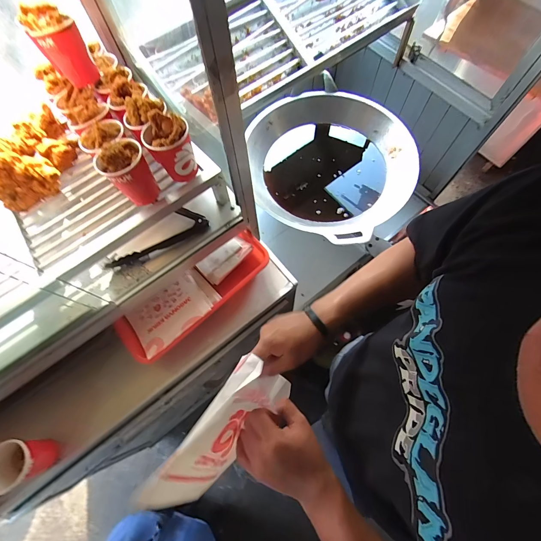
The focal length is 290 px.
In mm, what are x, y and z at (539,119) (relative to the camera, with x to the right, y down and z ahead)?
(1261, -707, 1368)

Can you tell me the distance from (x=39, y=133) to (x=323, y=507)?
83.3 centimetres

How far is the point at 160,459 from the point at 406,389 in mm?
1396

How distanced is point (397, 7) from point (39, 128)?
0.982 meters

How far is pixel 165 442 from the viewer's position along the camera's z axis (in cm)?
135.8

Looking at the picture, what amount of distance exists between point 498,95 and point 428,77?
20.5 centimetres

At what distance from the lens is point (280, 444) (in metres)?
0.380

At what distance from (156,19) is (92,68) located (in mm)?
220

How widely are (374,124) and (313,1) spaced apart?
40.7cm

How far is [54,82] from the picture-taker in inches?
22.75

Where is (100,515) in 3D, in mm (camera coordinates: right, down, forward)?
(-726, 1042, 1246)

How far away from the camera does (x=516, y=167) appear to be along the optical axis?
5.567 ft

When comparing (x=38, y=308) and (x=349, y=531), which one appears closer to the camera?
(x=349, y=531)

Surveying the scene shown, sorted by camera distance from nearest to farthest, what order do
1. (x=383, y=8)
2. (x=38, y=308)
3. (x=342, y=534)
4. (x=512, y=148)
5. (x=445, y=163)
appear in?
(x=342, y=534) → (x=38, y=308) → (x=383, y=8) → (x=445, y=163) → (x=512, y=148)

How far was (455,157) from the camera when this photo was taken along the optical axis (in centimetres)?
101.8

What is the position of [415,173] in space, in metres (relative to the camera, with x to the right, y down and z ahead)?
(0.446, -0.299, 0.900)

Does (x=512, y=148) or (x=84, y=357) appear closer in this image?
(x=84, y=357)

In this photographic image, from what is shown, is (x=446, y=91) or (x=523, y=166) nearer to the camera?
(x=446, y=91)

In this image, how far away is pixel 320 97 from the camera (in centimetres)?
101.6

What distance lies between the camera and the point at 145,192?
0.513 metres

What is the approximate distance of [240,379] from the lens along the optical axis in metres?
0.408

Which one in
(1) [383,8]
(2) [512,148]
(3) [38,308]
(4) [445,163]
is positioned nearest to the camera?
(3) [38,308]

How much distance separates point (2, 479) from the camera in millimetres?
495
